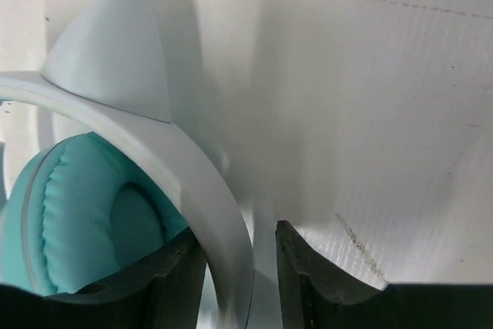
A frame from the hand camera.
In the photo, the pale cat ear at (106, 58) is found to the left of the gripper.
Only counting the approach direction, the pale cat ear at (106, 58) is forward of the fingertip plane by three centimetres.
